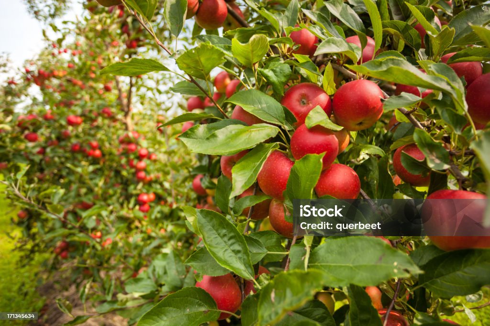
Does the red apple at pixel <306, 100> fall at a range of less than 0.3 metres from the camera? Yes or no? No
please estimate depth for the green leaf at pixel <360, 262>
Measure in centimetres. The camera is 31.1 centimetres from the green leaf at pixel <360, 262>.
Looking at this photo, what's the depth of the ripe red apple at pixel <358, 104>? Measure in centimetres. I'd say 41.2 centimetres.
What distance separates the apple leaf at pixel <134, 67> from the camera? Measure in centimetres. Depth: 46.8 centimetres.
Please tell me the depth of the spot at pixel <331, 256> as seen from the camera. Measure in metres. Roughly 0.336 metres from the viewpoint.
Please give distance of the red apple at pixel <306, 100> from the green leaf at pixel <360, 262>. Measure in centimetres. Best guess: 22.9 centimetres.
